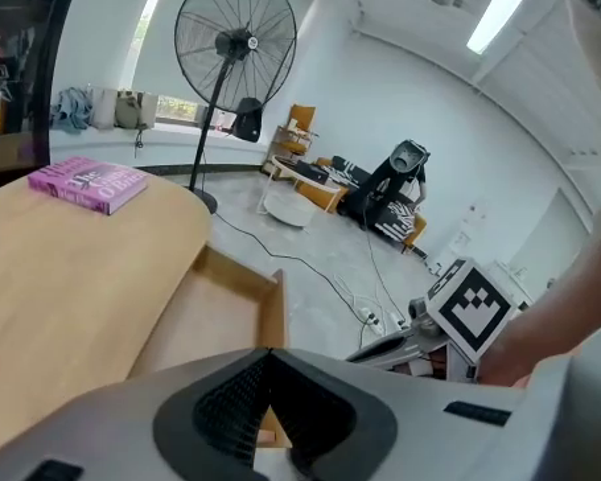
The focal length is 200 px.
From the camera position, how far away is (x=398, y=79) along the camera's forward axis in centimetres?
254.4

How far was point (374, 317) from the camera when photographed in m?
1.092

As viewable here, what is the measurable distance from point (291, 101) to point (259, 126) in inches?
24.17

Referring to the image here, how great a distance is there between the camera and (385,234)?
2.902m

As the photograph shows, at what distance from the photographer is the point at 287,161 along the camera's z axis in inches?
57.53

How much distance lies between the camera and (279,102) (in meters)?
2.206

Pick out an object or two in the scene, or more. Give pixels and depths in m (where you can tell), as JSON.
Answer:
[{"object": "drawer", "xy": [204, 321], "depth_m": 0.341}, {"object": "standing fan", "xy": [235, 45]}, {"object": "pink book", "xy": [89, 183]}]

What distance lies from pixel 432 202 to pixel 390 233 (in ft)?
3.574

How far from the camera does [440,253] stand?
2833 millimetres

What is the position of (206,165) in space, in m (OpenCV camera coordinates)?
(-0.906, -0.751, 1.780)

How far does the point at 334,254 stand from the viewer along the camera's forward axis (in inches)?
64.30

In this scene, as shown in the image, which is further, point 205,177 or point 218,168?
point 218,168

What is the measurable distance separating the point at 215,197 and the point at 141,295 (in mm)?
1432

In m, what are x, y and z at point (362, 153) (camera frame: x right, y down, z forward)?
(0.994, -1.362, 3.027)

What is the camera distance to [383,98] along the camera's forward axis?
8.825 feet

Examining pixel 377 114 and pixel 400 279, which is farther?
pixel 377 114

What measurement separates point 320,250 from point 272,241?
0.415 meters

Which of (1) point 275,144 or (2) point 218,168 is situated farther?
(1) point 275,144
